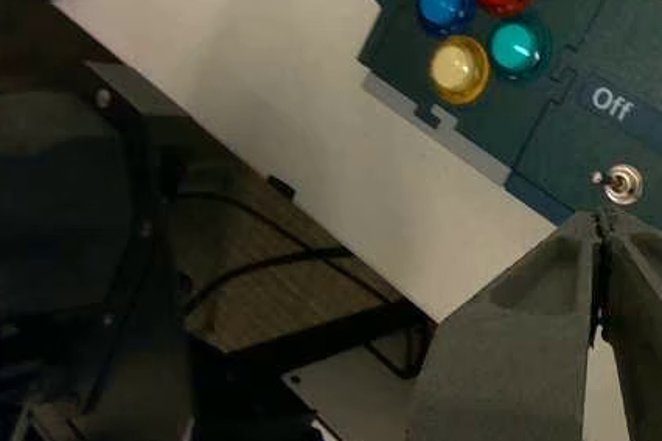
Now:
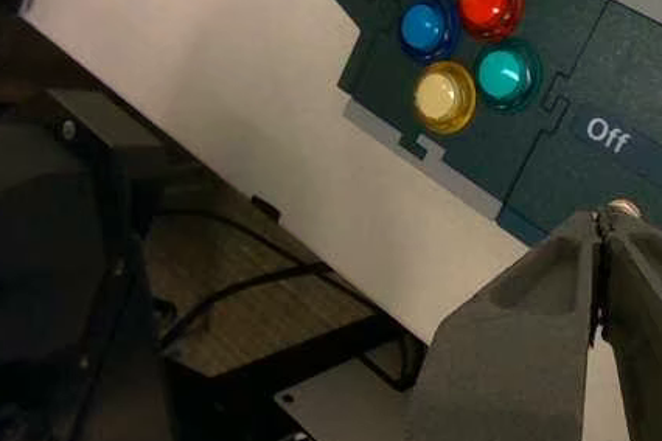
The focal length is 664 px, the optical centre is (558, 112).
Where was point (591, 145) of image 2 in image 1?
[596, 113]
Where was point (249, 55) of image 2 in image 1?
[271, 39]
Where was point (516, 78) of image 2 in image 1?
[527, 51]
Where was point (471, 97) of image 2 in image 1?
[484, 68]
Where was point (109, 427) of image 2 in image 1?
[128, 385]
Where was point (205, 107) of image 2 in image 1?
[227, 90]
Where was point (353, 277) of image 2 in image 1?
[364, 253]
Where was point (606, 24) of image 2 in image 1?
out of view
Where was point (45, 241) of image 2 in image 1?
[76, 201]
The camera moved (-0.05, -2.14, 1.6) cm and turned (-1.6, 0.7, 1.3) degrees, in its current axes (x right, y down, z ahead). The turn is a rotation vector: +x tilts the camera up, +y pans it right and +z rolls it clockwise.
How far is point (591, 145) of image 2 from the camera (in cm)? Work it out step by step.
Match in image 1: (596, 113)
Lens distortion: small
Corrected for the turn = (596, 113) rotated by (1.6, -0.7, -1.3) degrees = (588, 94)
Shift in y = 94 − 145 = -51 px
Pixels from centre = 94 − 112 = -18 px
Depth = (focal length × move down − pixels from centre × move ahead) ÷ shift = (664 × (-2.14) − (-18) × 1.6) ÷ (-51) = (-1420.96 − (-28.8)) ÷ (-51) = -1392.16 ÷ (-51) = 27.3 cm
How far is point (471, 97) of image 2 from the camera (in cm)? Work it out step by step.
Match in image 1: (484, 68)
Lens distortion: small
Corrected for the turn = (484, 68) rotated by (1.6, -0.7, -1.3) degrees = (474, 51)
Shift in y = 51 − 97 = -46 px
Pixels from centre = 51 − 112 = -61 px
Depth = (focal length × move down − pixels from centre × move ahead) ÷ shift = (664 × (-2.14) − (-61) × 1.6) ÷ (-46) = (-1420.96 − (-97.6)) ÷ (-46) = -1323.36 ÷ (-46) = 28.8 cm
